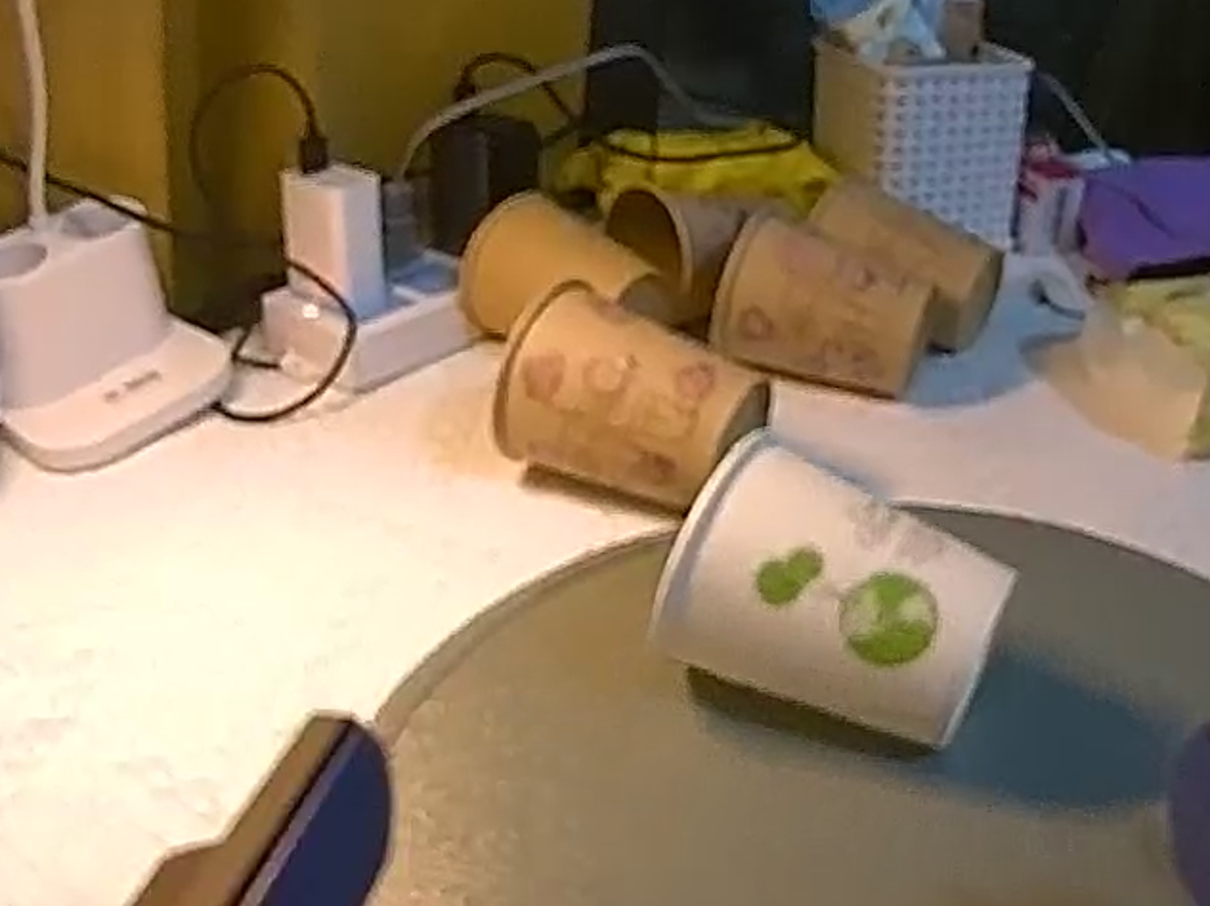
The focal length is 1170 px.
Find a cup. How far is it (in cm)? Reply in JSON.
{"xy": [803, 587], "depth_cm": 29.5}
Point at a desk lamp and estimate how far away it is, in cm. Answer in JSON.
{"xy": [92, 364], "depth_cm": 43.9}
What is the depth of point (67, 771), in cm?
27.3
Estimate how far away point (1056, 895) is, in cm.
27.0
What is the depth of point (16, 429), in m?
0.410
